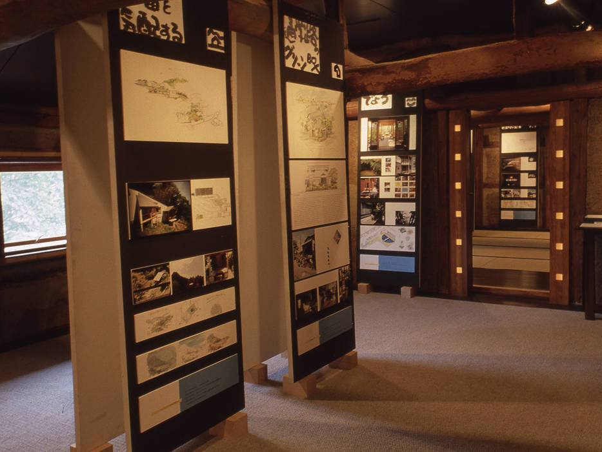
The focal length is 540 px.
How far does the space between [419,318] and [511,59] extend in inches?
103

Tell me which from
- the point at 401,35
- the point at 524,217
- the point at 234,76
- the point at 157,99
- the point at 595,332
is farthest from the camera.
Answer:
the point at 524,217

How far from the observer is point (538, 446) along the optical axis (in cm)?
293

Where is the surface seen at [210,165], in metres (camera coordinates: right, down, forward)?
(-0.49, -0.33, 2.96)

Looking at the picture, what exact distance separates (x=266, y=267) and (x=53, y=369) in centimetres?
198

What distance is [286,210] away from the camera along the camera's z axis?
11.5ft

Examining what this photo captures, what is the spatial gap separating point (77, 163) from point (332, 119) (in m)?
1.90

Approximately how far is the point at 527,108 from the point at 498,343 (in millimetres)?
4654

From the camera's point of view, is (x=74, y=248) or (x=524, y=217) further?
(x=524, y=217)

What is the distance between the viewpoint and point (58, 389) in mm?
3986

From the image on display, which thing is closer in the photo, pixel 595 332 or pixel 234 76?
pixel 234 76

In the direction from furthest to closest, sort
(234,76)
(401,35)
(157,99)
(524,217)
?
(524,217), (401,35), (234,76), (157,99)

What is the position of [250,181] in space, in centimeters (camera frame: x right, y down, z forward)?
(-36, -31, 382)

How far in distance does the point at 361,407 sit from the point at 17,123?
154 inches

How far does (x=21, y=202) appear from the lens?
200 inches

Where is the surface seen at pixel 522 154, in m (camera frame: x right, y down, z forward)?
(4.91, -1.58, 11.84)

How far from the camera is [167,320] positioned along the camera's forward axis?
275 cm

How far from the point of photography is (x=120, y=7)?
7.04 feet

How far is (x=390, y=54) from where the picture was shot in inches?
268

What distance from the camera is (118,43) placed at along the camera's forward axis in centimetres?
247

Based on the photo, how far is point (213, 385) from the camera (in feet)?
9.99

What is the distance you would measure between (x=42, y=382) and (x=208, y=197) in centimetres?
230

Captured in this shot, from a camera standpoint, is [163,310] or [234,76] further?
[234,76]
